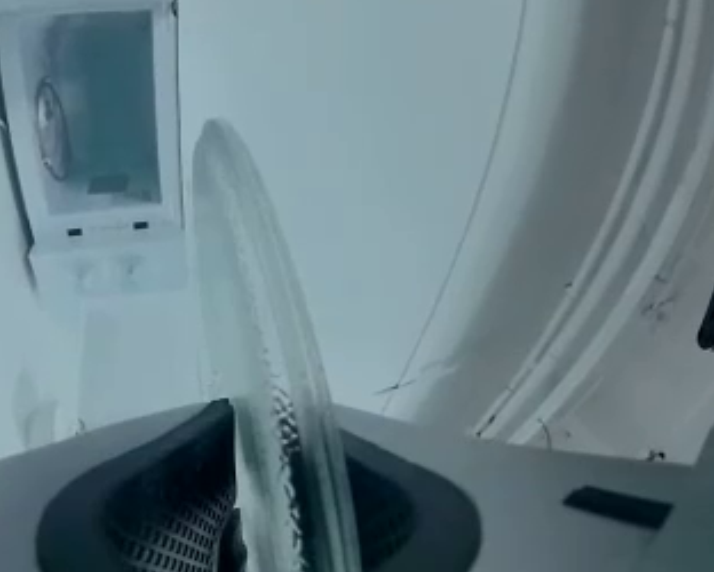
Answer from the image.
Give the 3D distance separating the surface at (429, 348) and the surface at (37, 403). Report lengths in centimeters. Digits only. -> 172.2
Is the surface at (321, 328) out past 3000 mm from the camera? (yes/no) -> no
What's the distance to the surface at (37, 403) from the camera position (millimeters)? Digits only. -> 338
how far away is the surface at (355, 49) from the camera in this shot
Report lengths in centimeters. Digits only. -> 73.1
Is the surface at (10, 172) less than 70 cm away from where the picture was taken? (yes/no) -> yes
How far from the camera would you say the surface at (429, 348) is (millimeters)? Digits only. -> 1861
